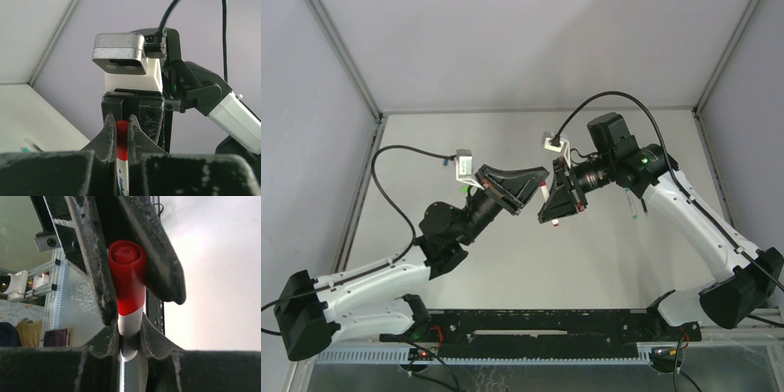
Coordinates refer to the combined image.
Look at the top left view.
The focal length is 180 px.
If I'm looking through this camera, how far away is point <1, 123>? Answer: 50.4cm
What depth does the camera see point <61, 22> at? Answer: 78.3cm
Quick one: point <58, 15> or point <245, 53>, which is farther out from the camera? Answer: Point <58, 15>
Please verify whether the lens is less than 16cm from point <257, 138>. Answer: No
